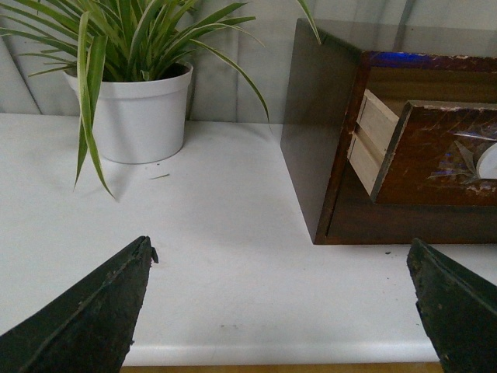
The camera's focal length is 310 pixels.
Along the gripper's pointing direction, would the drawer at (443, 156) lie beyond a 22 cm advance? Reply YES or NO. NO
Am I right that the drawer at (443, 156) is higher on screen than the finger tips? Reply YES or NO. YES
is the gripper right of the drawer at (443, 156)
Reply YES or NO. NO
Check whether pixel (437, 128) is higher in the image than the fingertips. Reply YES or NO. YES
